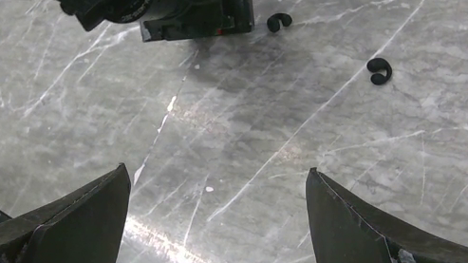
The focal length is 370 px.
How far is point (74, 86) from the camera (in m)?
0.479
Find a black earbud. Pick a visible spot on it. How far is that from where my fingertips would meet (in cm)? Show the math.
Where the fingertips would meet: at (215, 179), depth ≈ 14.9 cm
Black earbud: at (377, 64), depth ≈ 36.8 cm
Forward = object depth − fingertip depth = 36.8 − 14.9 = 21.9 cm
Right of the fingertips ≈ 15.2 cm
Down from the fingertips ≈ -8.6 cm
Distance = √(forward² + right² + down²) = √(21.9² + 15.2² + (-8.6)²) = 28.0 cm
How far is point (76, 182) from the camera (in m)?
0.441
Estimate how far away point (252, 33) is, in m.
0.424
